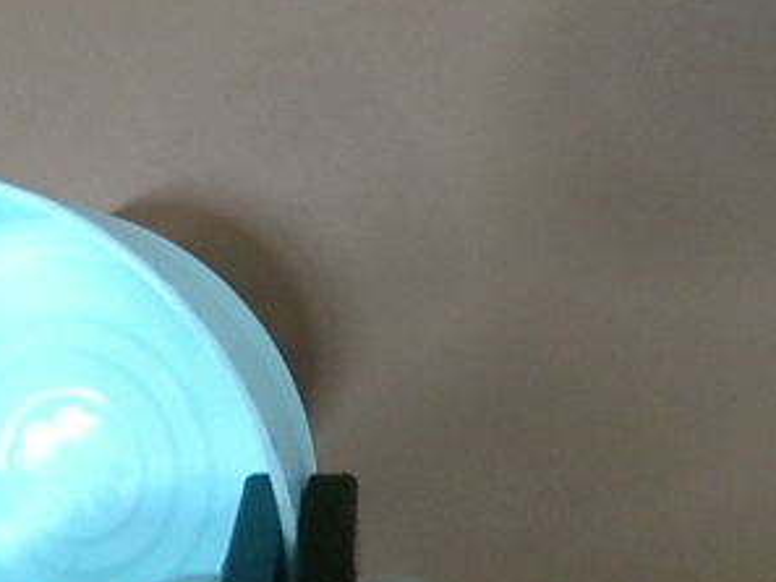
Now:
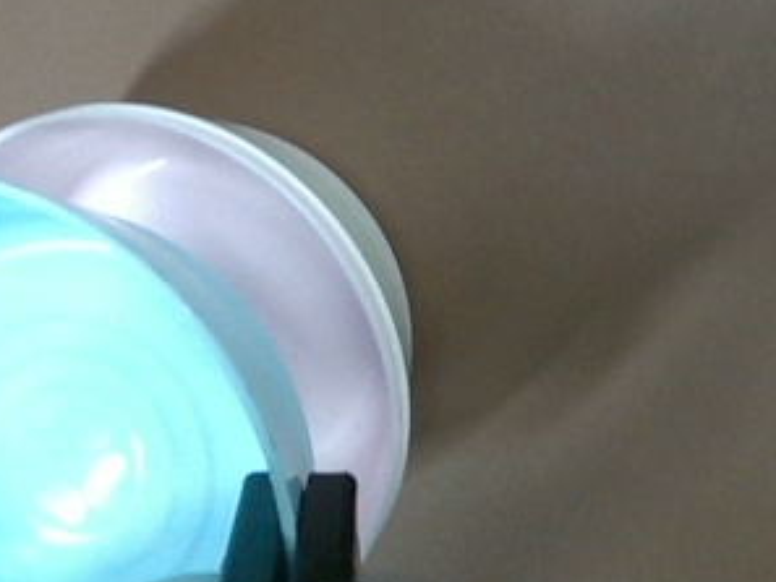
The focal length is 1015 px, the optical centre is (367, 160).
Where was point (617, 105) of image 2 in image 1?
[364, 319]
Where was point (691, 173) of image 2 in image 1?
[392, 366]
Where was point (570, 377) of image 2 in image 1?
hidden
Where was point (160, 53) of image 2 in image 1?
[126, 205]
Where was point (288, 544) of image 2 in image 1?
on the gripper
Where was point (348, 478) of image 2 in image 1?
on the gripper
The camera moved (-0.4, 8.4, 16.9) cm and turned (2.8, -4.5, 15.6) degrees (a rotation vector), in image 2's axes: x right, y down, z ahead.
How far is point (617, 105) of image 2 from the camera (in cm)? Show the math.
In image 1: (364, 319)
Lens distortion: small
With the camera's turn undone = (364, 319) rotated by (-2.8, 4.5, -15.6) degrees = (494, 354)
Parallax in y = 354 - 105 = 249 px
Pixels from centre = 354 - 160 = 194 px
Depth = (focal length · move down - pixels from centre · move ahead) / parallax = (1015 · 8.4 - 194 · 16.9) / 249 = (8526 - 3278.6) / 249 = 5247.4 / 249 = 21.1 cm
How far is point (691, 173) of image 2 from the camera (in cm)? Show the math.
In image 1: (392, 366)
Lens distortion: small
With the camera's turn undone = (392, 366) rotated by (-2.8, 4.5, -15.6) degrees = (534, 394)
Parallax in y = 394 - 173 = 221 px
Pixels from centre = 394 - 160 = 234 px
Depth = (focal length · move down - pixels from centre · move ahead) / parallax = (1015 · 8.4 - 234 · 16.9) / 221 = (8526 - 3954.6) / 221 = 4571.4 / 221 = 20.7 cm
